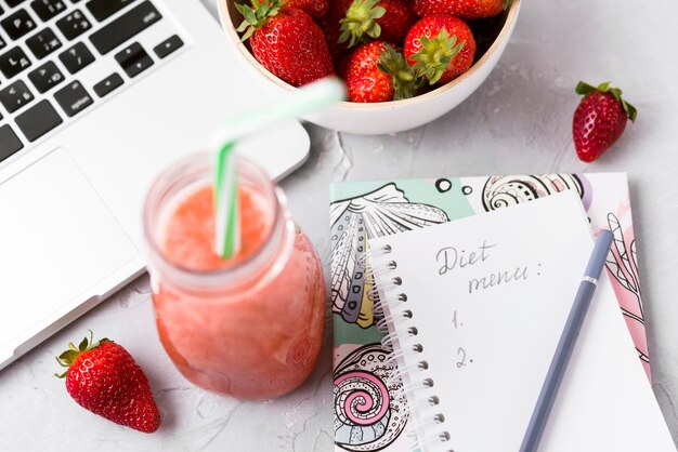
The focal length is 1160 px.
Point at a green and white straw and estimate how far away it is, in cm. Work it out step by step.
Position in the image: (243, 132)
Edge pixels: (214, 244), (329, 78)
Span in pixels = √((329 - 214)² + (244 - 78)²) = 202 px
True span ≈ 7.6 cm
Distance = focal length × true span / span in pixels = 1160 × 7.6 / 202 = 43.6 cm
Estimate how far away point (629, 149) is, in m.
0.66
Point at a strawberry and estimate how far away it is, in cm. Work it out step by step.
Position in the image: (109, 384)
Edge pixels: (68, 347), (158, 426)
Span in pixels = √((158 - 68)² + (426 - 347)²) = 120 px
True span ≈ 6.1 cm
Distance = focal length × true span / span in pixels = 1160 × 6.1 / 120 = 59.0 cm
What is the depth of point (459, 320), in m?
0.59
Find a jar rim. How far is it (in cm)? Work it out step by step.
Position in the image: (206, 169)
Edge pixels: (143, 215), (292, 224)
Span in pixels = √((292 - 143)² + (224 - 215)²) = 149 px
True span ≈ 6.2 cm
Distance = focal length × true span / span in pixels = 1160 × 6.2 / 149 = 48.3 cm
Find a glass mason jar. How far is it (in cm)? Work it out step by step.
Position in the image: (234, 296)
Edge pixels: (184, 160), (275, 396)
Span in pixels = √((275 - 184)² + (396 - 160)²) = 253 px
True span ≈ 10.9 cm
Distance = focal length × true span / span in pixels = 1160 × 10.9 / 253 = 50.0 cm
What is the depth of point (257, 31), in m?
0.59
